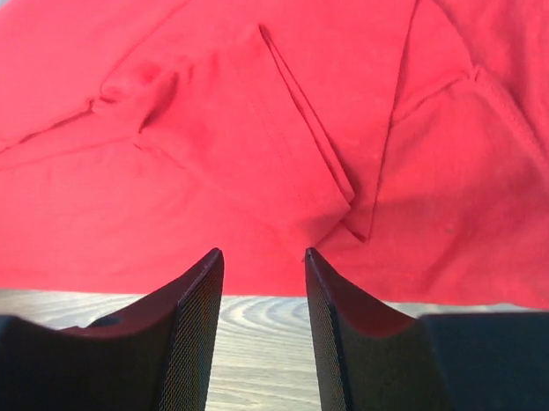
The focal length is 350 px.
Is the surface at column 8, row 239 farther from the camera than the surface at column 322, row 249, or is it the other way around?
surface at column 8, row 239
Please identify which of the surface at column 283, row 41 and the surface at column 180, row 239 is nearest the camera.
surface at column 283, row 41
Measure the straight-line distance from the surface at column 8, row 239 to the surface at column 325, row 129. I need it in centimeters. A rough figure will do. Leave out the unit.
37
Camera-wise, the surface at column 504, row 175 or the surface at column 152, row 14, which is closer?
surface at column 504, row 175
